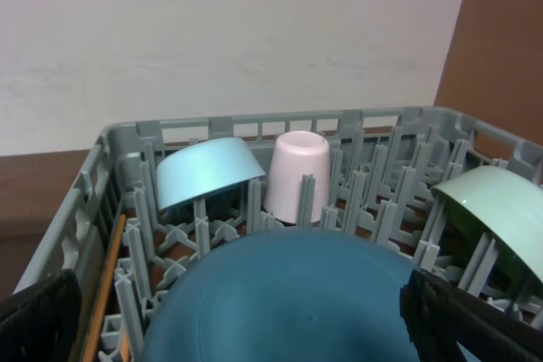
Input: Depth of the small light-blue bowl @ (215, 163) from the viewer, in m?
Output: Roughly 0.305 metres
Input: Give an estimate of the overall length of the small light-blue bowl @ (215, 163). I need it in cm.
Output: Roughly 9.6 centimetres
